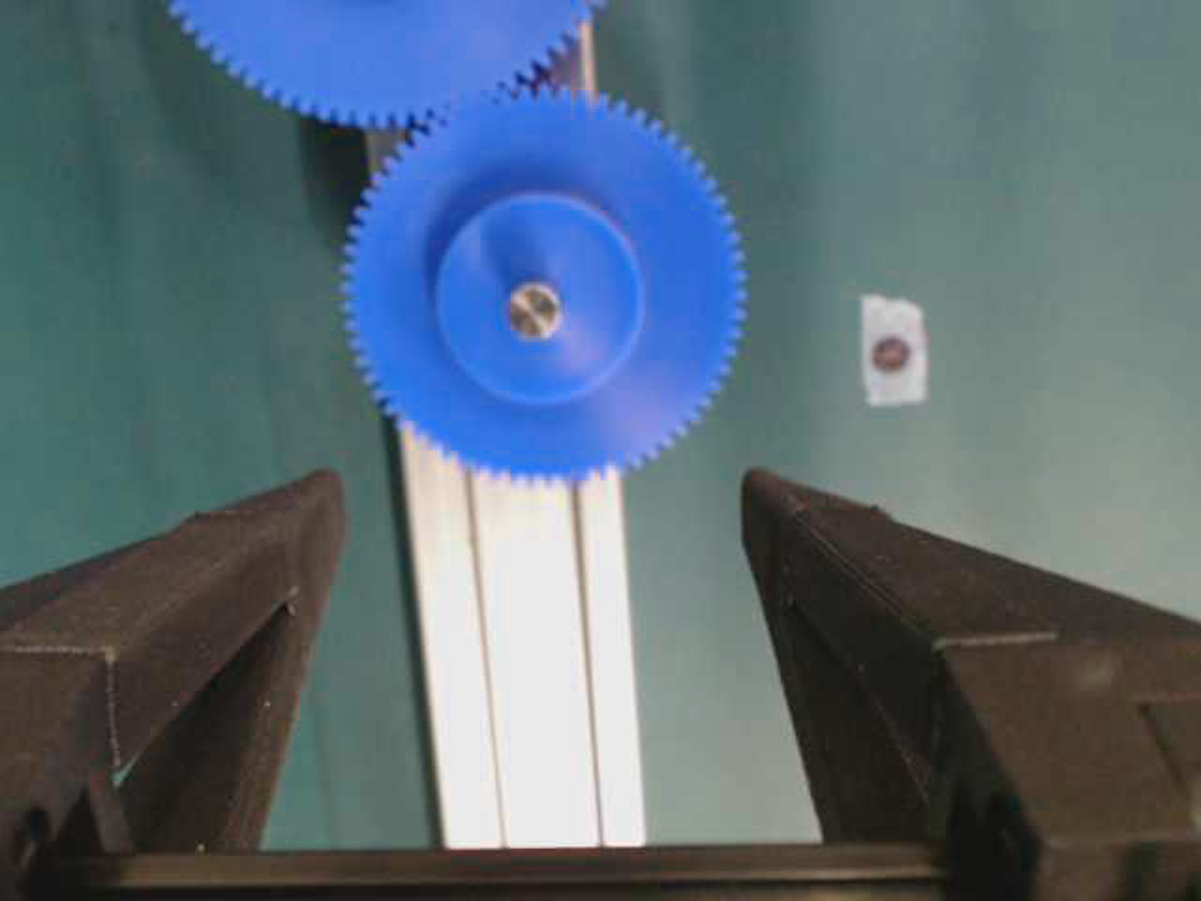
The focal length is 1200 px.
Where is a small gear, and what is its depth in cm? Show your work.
Location: (545, 263)
Opposite edges: (346, 286), (742, 286)
Size in the image = 742 - 346 = 396 px
Physical size ≈ 10.0 cm
Depth = focal length * physical size / size in the image = 1200 * 10.0 / 396 = 30.3 cm
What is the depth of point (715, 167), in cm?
34.4
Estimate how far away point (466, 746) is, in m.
0.38
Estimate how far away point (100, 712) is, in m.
0.10
